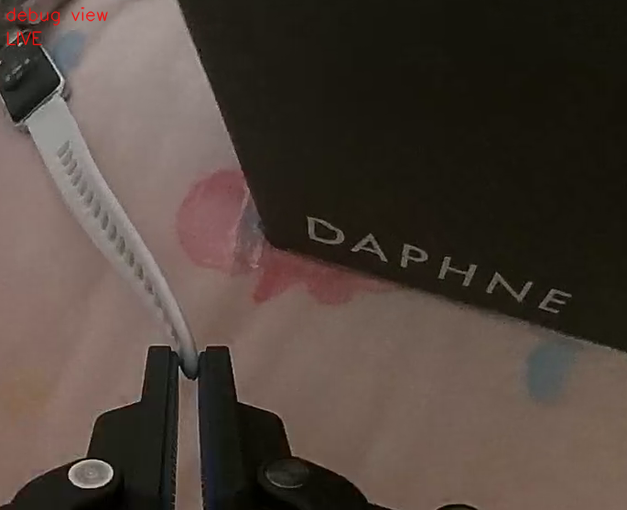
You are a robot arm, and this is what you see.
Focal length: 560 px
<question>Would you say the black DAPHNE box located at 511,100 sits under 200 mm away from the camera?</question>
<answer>Yes.</answer>
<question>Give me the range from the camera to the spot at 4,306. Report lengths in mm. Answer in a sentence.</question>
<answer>In this image, the depth of the spot at 4,306 is roughly 147 mm.</answer>
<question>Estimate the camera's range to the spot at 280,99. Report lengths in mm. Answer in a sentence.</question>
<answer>From the lens, the spot at 280,99 is about 100 mm away.</answer>
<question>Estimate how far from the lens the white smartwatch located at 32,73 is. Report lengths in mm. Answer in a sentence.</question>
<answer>As far as I can tell, the white smartwatch located at 32,73 is 169 mm from the camera.</answer>
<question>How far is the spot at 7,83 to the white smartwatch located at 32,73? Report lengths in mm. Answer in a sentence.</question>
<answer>The spot at 7,83 and the white smartwatch located at 32,73 are 10 mm apart.</answer>
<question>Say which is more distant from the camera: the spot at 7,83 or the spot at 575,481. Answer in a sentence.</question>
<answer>Out of the spot at 7,83 and the spot at 575,481, the one further from the camera is the spot at 7,83.</answer>
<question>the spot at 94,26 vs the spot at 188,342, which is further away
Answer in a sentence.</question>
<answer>As for the spot at 94,26 and the spot at 188,342, the farther away is the spot at 94,26.</answer>
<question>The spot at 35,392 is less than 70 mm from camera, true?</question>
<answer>No.</answer>
